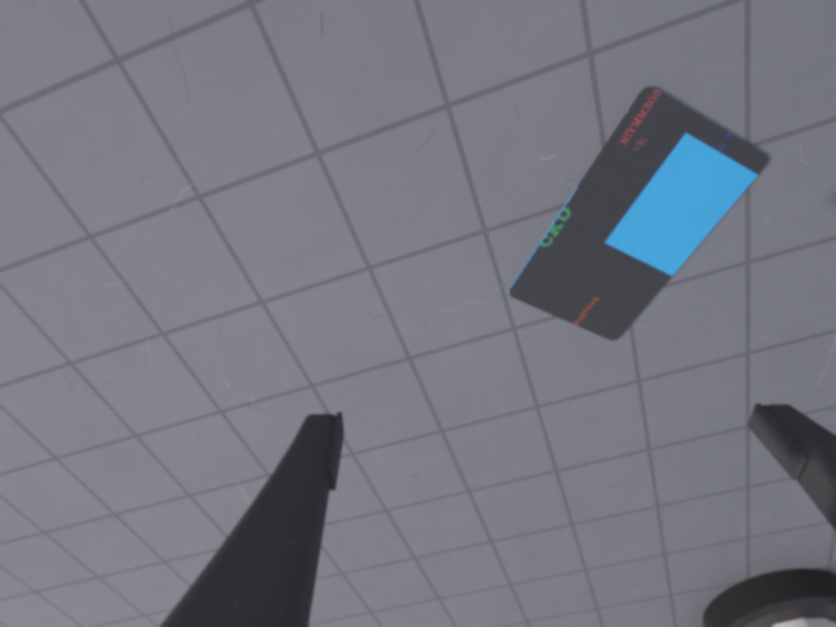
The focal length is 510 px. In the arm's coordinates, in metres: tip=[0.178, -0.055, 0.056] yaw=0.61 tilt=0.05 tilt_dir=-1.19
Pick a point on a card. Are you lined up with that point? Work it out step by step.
Card: pixel (636, 216)
Spot straight below the gripper: (492, 242)
Offset right in the image ≈ 0.052 m
Offset up in the image ≈ 0.010 m
Image right, in the arm's axes = (cos(yaw), sin(yaw)) = (cos(0.61), sin(0.61)) = (0.820, 0.573)
Image up, in the arm's axes = (-sin(yaw), cos(yaw)) = (-0.573, 0.820)
Move = offset right · image right + offset up · image up = 0.052 · (0.820, 0.573) + 0.010 · (-0.573, 0.820) = (0.037, 0.038) m
Target = tip + move = (0.178, -0.055) + (0.037, 0.038) = (0.215, -0.017) m
Distance to move = √(0.037² + 0.038²) = 0.053 m
Lined up (within 0.02 m)? 0.053 ≥ 0.02, so no
